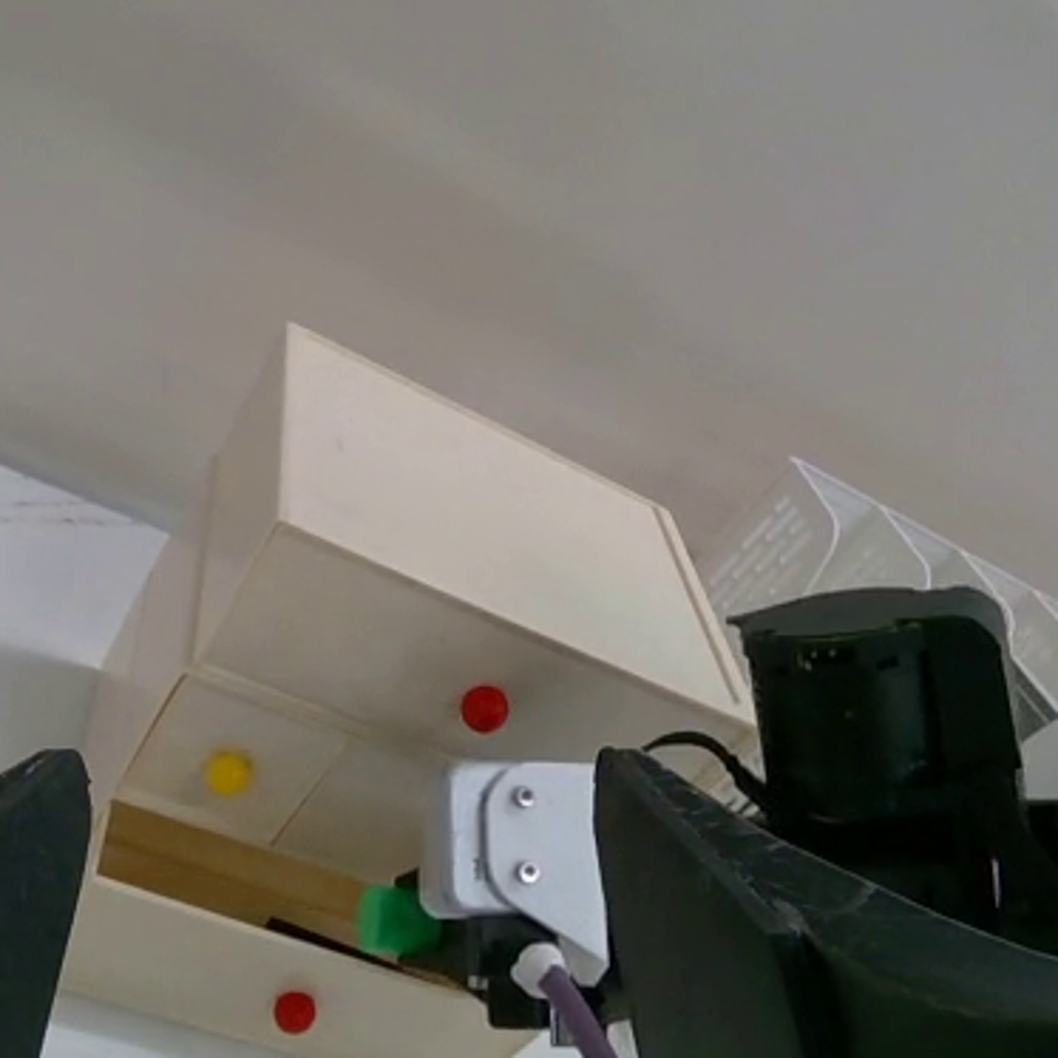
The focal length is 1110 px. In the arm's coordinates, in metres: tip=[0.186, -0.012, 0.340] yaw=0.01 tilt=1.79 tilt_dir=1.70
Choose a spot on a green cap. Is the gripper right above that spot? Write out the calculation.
Green cap: at (390, 917)
Where the gripper would land: below the image
Offset right in the image ≈ 0.126 m
Offset up in the image ≈ 0.172 m
Image right, in the arm's axes = (cos(yaw), sin(yaw)) = (cos(0.01), sin(0.01)) = (1.000, 0.010)
Image up, in the arm's axes = (-sin(yaw), cos(yaw)) = (-0.010, 1.000)
Move = offset right × image right + offset up × image up = 0.126 × (1.000, 0.010) + 0.172 × (-0.010, 1.000) = (0.124, 0.173) m
Goal = tip + move = (0.186, -0.012) + (0.124, 0.173) = (0.310, 0.161) m
Distance to move = √(0.124² + 0.173²) = 0.213 m
Lined up (within 0.02 m)? 0.213 ≥ 0.02, so no
